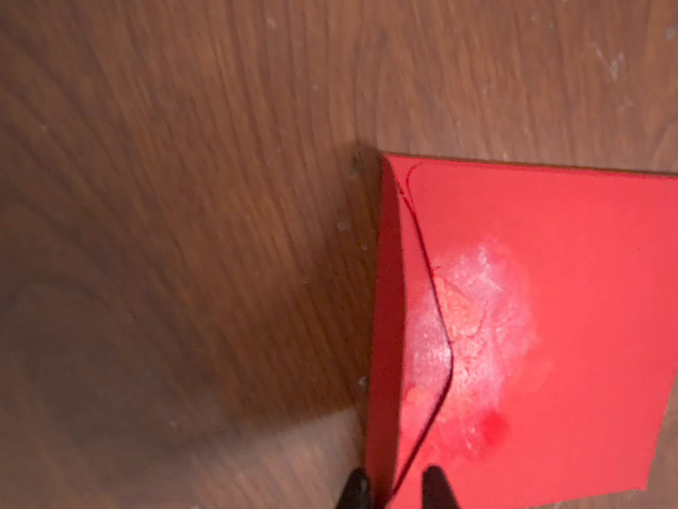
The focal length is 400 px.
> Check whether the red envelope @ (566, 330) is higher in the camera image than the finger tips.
Yes.
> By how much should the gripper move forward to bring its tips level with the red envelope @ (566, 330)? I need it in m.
0.034m from the fingertips.
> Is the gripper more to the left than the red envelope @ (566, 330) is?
Yes
